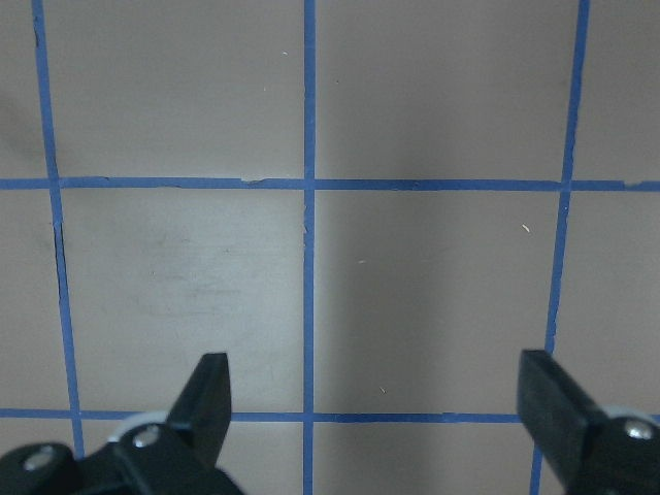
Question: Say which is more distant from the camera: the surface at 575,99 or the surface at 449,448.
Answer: It's the surface at 449,448.

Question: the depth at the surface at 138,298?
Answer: 0.467 m, roughly.

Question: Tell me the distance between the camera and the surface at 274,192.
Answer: Close to 0.447 m.

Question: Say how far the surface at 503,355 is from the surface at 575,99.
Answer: Estimated: 0.249 m.

